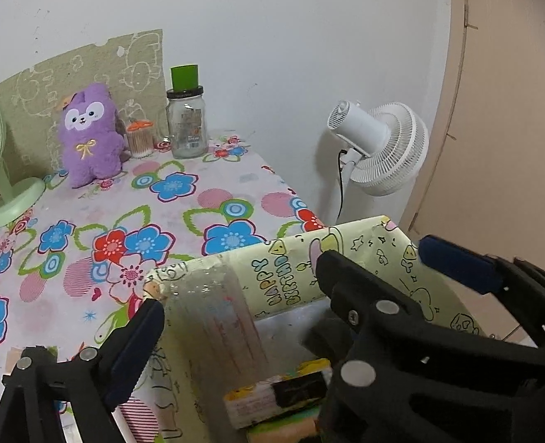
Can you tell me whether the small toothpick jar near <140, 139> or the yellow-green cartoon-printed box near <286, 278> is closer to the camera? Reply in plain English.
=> It looks like the yellow-green cartoon-printed box is nearer.
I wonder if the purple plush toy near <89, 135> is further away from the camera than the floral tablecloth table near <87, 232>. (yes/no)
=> Yes
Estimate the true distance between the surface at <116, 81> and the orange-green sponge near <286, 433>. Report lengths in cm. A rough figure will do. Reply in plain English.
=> Approximately 65 centimeters.
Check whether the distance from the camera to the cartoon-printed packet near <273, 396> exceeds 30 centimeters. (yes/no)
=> No
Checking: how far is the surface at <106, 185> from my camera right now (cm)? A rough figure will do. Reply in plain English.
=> The camera is 40 centimeters from the surface at <106, 185>.
